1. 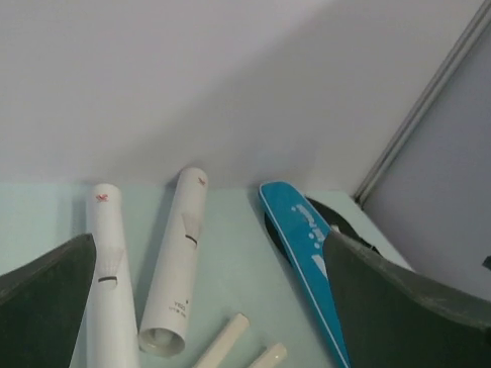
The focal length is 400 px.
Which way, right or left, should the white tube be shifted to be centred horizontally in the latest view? Right
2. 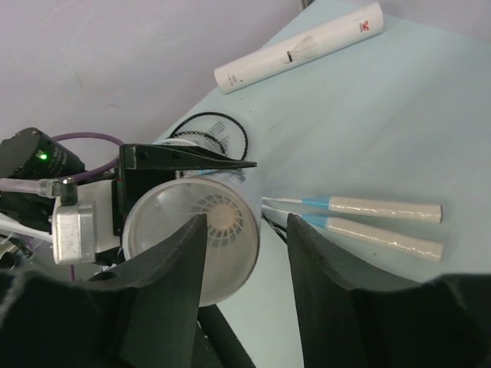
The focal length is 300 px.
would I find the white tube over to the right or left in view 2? Right
